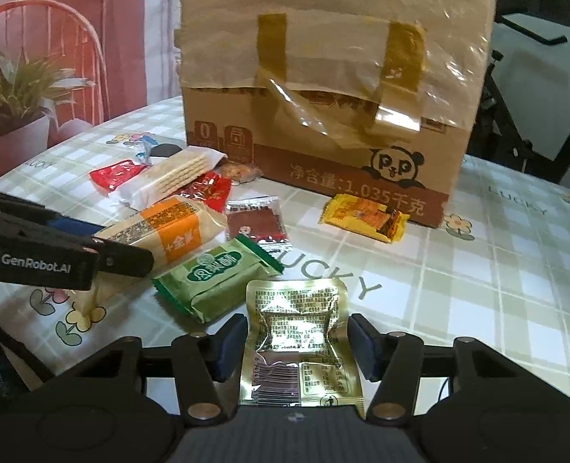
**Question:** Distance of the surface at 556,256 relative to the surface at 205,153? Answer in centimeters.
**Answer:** About 36.6 centimeters.

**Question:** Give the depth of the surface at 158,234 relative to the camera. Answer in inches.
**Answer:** About 7.5 inches.

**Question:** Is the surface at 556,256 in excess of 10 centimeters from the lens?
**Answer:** Yes.

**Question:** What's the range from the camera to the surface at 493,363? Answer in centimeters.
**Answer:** About 6.7 centimeters.

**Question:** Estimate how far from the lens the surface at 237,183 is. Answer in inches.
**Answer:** About 11.9 inches.

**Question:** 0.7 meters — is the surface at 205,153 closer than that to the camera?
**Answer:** Yes.

